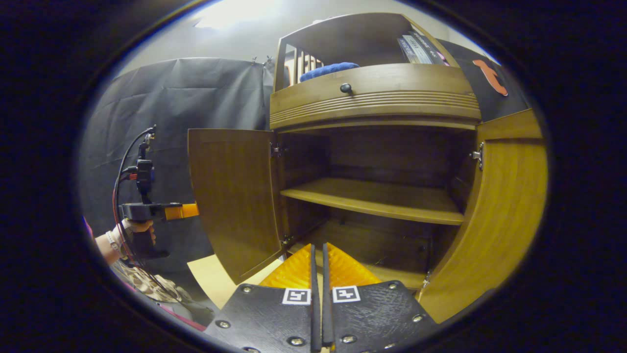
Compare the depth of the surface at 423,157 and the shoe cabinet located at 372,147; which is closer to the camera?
the surface at 423,157
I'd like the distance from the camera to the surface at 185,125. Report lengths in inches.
about 21.9 in
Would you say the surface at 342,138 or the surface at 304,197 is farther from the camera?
the surface at 342,138
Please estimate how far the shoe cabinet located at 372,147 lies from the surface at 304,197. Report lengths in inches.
about 13.0 in
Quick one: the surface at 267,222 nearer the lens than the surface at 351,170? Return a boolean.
true
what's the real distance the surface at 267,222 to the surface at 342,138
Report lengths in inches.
about 18.1 in
